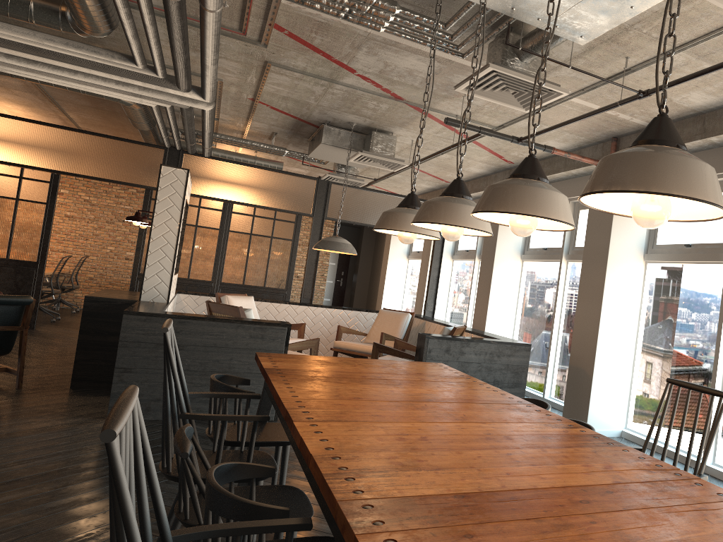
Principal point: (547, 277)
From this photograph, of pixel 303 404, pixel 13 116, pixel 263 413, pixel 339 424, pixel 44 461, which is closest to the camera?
pixel 339 424

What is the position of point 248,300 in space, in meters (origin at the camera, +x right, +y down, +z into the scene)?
(-3.70, 0.29, 7.27)

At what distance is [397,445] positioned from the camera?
6.06 ft

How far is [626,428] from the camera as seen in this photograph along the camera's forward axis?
6.15 meters

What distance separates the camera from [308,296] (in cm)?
901

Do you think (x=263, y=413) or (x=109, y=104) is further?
(x=109, y=104)

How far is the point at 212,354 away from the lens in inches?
186

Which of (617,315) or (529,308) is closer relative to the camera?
(617,315)

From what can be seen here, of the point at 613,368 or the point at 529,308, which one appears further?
the point at 529,308

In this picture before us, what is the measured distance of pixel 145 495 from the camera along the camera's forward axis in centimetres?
117

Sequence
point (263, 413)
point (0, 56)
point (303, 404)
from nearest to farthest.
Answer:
point (303, 404) → point (263, 413) → point (0, 56)

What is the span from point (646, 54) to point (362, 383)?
9.53 ft

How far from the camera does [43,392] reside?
16.2 feet

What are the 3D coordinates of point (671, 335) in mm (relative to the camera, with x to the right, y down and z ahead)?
(1222, 577, 5778)

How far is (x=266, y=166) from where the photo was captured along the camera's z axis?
9321mm

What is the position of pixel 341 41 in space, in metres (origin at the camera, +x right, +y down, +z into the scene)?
(-1.61, -1.83, 4.57)

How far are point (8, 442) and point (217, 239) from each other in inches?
242

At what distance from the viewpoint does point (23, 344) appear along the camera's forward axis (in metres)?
5.00

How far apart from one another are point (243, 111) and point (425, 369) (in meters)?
5.20

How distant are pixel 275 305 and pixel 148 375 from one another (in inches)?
144

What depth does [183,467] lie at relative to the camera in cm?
182

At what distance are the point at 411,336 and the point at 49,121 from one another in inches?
262

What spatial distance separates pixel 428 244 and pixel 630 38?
7.63 metres
